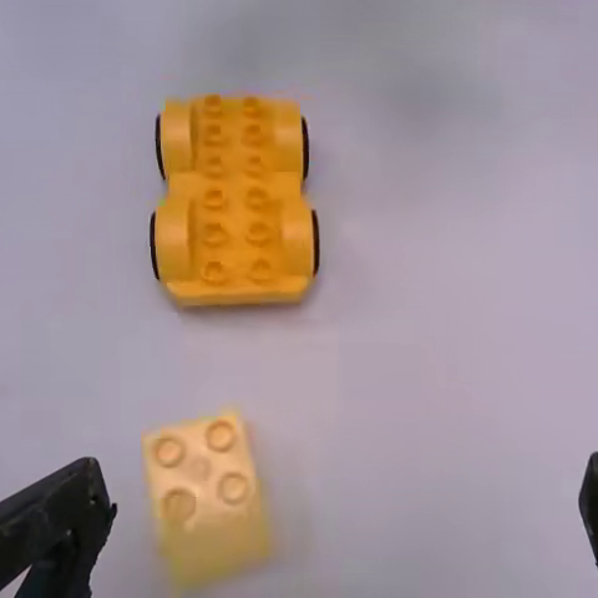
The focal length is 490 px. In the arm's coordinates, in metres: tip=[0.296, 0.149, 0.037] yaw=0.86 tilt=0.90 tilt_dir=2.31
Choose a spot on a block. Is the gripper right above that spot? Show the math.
Block: pixel (208, 510)
Where the gripper would land: (312, 506)
Offset right in the image ≈ -0.033 m
Offset up in the image ≈ -0.002 m
Image right, in the arm's axes = (cos(yaw), sin(yaw)) = (cos(0.86), sin(0.86)) = (0.652, 0.758)
Image up, in the arm's axes = (-sin(yaw), cos(yaw)) = (-0.758, 0.652)
Move = offset right × image right + offset up × image up = -0.033 × (0.652, 0.758) + (-0.002) × (-0.758, 0.652) = (-0.020, -0.026) m
Goal = tip + move = (0.296, 0.149) + (-0.020, -0.026) = (0.276, 0.123) m
Distance to move = √((-0.020)² + (-0.026)²) = 0.033 m
Lined up (within 0.02 m)? 0.033 ≥ 0.02, so no
